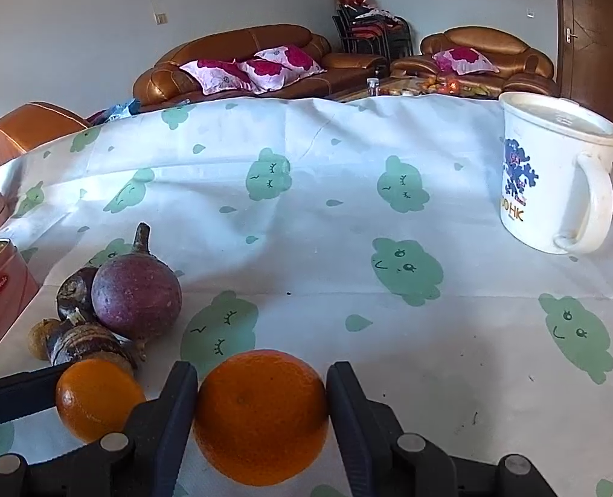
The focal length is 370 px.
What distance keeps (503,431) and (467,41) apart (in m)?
3.82

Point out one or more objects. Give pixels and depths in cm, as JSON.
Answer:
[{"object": "patterned tablecloth", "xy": [436, 342], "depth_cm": 17.7}, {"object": "white mug", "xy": [551, 179], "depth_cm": 20.0}]

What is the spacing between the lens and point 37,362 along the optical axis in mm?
176

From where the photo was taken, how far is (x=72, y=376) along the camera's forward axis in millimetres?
115

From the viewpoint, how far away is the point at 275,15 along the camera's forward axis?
3.19 metres

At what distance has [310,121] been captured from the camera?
347 mm

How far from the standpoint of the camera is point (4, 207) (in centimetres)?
37.1

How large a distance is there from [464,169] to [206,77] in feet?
7.66

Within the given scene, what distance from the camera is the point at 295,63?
8.968 feet

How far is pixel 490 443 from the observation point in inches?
5.07

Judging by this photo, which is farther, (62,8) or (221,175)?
(62,8)

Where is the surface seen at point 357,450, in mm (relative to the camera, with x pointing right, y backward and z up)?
(14, -80, -49)

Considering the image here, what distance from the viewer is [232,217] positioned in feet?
0.94

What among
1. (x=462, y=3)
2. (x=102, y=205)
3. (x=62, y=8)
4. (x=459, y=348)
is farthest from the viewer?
(x=462, y=3)

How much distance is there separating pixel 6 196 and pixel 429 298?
54.1cm

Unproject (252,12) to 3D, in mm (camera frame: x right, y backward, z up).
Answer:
(-431, -2976, 2253)

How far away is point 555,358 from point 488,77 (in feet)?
10.56

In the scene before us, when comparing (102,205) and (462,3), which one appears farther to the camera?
(462,3)
